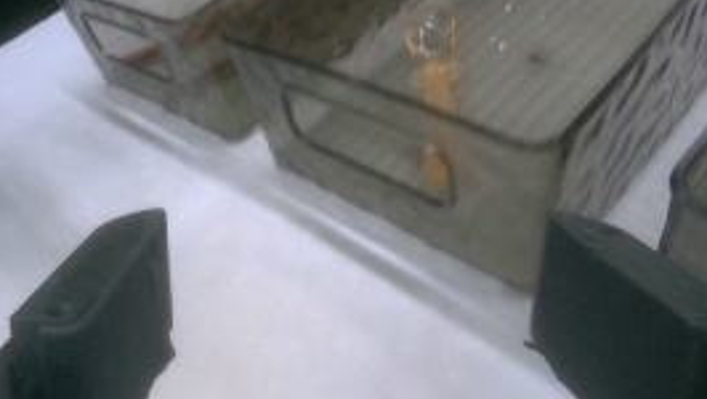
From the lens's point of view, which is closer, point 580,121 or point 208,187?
point 580,121

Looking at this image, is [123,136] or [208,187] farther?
[123,136]

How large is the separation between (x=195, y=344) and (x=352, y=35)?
0.18 meters

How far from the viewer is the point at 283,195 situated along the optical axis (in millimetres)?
282

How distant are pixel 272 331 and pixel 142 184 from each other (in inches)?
5.14

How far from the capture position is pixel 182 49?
27.6cm

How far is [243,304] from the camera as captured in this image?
0.24 m

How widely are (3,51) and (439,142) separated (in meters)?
0.44

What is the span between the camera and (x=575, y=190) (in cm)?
19.1

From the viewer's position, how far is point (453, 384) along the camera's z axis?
0.20 metres

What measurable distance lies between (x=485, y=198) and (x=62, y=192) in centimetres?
24.4

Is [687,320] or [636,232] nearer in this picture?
[687,320]

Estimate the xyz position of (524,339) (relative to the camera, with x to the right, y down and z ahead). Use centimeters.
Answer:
(6.0, 4.9, 20.9)

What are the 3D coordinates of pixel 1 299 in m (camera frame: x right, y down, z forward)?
(-0.174, 0.049, 0.269)

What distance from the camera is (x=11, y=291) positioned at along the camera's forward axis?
0.890ft

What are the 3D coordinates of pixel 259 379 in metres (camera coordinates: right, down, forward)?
(-0.036, 0.068, 0.217)

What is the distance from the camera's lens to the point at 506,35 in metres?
0.33

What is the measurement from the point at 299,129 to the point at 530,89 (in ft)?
0.40

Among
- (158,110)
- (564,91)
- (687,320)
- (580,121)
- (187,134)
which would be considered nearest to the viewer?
(687,320)

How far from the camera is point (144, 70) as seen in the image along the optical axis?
33.0 centimetres

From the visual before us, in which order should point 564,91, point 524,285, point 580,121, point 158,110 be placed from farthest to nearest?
point 158,110 > point 564,91 > point 524,285 > point 580,121

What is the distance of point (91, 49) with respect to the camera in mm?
362

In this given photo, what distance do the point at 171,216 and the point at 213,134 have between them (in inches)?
2.44
